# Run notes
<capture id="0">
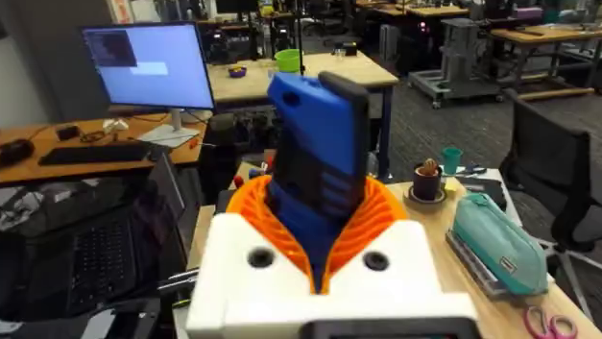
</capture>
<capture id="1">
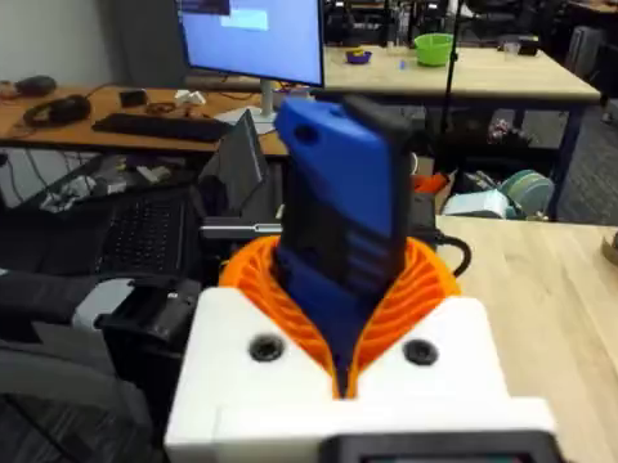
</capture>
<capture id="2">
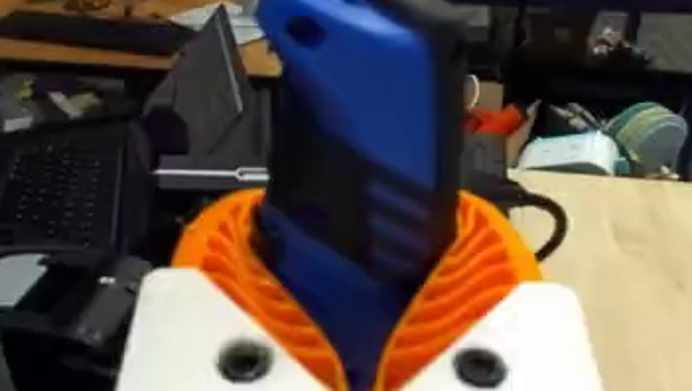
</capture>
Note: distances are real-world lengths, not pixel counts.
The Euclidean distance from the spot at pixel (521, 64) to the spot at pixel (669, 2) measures 0.50 m.
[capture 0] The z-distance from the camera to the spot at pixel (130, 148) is 1.52 m.
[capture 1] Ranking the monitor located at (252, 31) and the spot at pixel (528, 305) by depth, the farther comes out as the monitor located at (252, 31).
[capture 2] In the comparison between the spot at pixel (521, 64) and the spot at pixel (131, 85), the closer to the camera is the spot at pixel (131, 85).
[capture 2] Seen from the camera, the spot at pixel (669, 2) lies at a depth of 2.13 m.
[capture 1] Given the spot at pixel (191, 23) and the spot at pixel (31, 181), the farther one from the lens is the spot at pixel (31, 181).
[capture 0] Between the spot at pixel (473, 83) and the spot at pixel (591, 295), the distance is 3.18 m.
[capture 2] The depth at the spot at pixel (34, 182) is 0.82 m.
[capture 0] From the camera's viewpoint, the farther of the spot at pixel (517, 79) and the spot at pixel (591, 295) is the spot at pixel (517, 79).
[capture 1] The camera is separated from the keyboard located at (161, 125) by 1.50 m.
